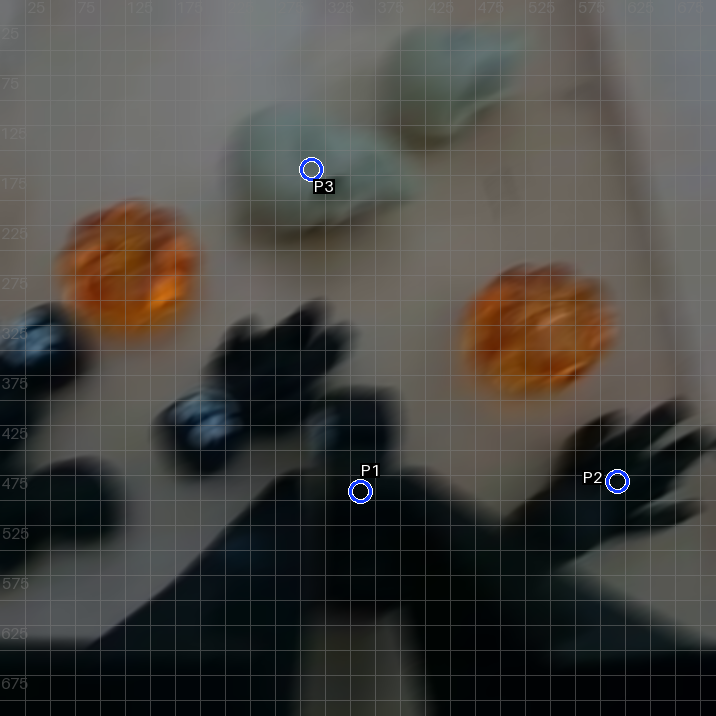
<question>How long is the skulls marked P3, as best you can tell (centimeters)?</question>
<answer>3.0</answer>
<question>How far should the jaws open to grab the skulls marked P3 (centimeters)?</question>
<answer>2.2</answer>
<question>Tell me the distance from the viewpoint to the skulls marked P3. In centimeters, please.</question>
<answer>12.1</answer>
